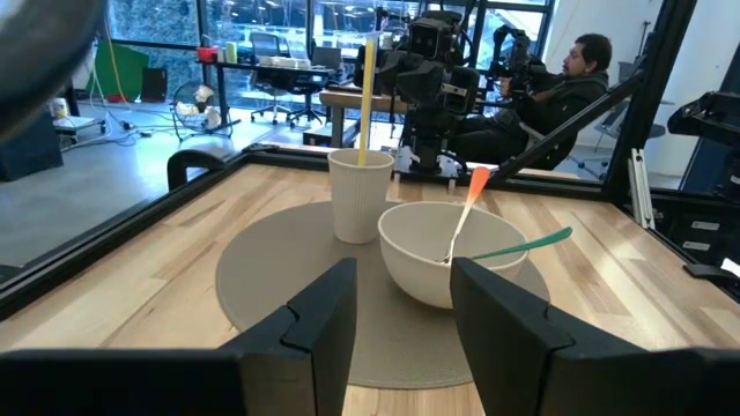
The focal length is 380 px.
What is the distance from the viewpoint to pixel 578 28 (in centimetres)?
374.5

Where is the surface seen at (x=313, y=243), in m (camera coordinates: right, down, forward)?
(-0.077, 0.041, 0.490)

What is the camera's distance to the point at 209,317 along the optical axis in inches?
13.84

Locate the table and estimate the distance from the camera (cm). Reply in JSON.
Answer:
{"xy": [567, 257], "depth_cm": 50.6}

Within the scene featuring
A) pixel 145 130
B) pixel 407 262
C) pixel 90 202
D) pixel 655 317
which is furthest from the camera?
pixel 145 130

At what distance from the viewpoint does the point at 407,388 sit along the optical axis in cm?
29.4

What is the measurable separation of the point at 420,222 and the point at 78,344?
0.345 metres

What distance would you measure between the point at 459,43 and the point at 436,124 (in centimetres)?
15.4

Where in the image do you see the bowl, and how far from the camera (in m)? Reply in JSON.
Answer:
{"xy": [445, 247], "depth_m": 0.446}

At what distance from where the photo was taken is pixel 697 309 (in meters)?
0.417

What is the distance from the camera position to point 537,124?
212.6cm

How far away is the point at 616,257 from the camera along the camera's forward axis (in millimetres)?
517

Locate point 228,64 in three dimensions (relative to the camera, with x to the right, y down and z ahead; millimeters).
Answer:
(-1603, -1641, 4140)

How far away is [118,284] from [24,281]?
2.97 inches

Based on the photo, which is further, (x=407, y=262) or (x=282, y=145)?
(x=282, y=145)

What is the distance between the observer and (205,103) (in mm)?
4355

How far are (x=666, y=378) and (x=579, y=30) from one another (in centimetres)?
463.3

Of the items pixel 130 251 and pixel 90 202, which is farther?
pixel 90 202

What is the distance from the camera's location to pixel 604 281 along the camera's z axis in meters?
0.457
